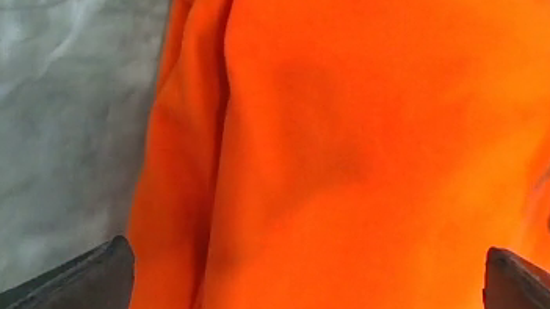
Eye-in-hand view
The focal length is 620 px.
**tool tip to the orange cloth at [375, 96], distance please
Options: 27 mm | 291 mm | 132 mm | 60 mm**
60 mm

